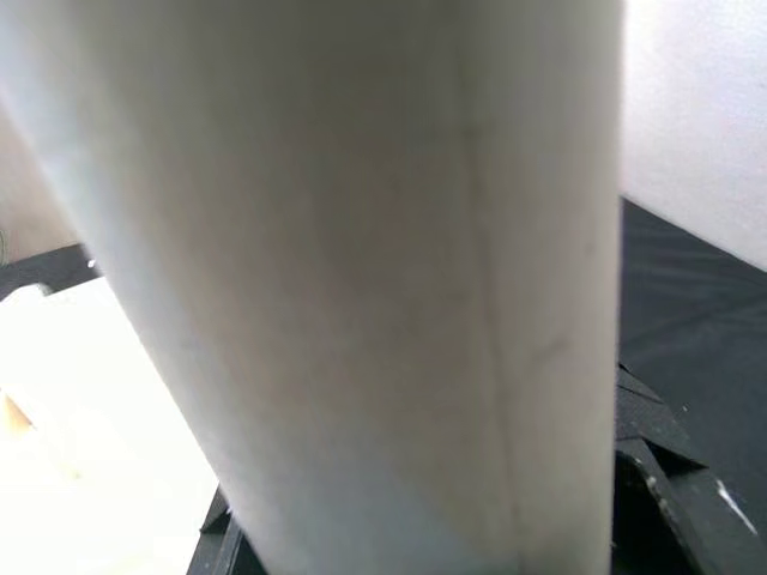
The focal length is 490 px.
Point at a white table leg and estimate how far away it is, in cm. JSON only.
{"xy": [349, 289], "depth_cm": 4.6}
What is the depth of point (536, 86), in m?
0.043
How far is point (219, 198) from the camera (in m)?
0.042
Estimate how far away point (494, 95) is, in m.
0.042
